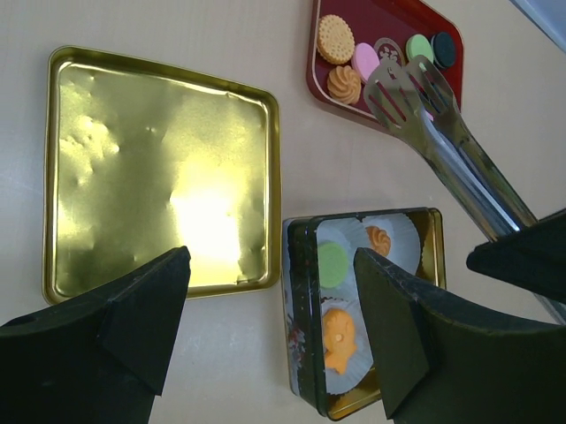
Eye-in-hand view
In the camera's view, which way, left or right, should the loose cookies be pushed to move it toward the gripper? Left
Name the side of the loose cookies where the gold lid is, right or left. Left
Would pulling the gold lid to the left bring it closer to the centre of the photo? No
